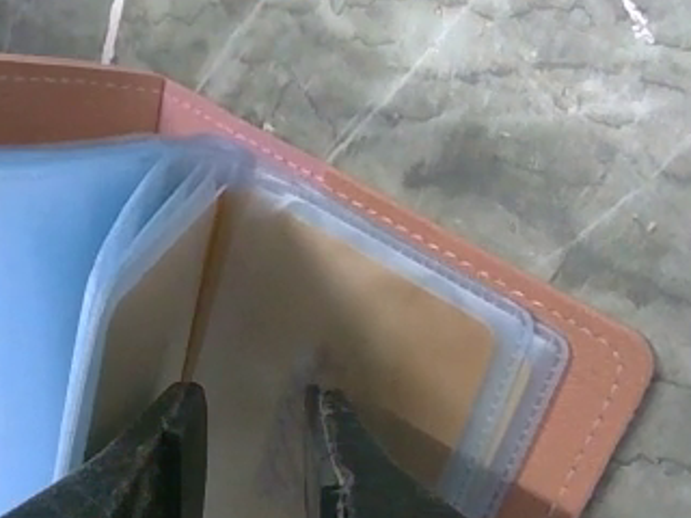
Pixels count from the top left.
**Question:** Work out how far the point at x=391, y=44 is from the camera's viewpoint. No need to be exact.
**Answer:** 0.14 m

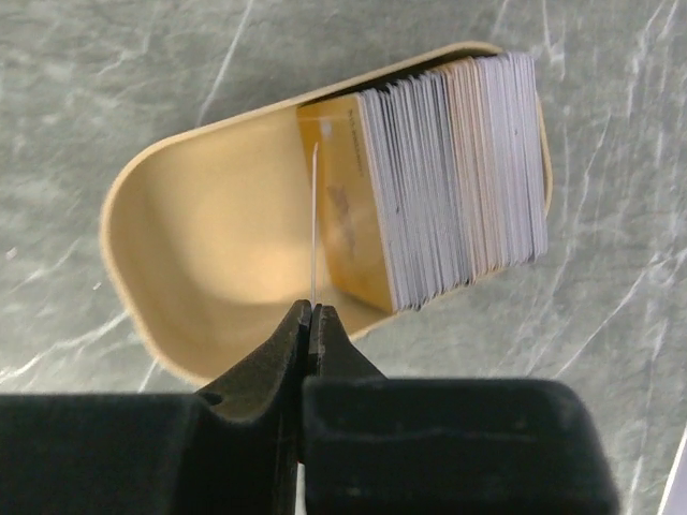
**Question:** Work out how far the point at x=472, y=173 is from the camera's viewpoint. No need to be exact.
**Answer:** 0.19 m

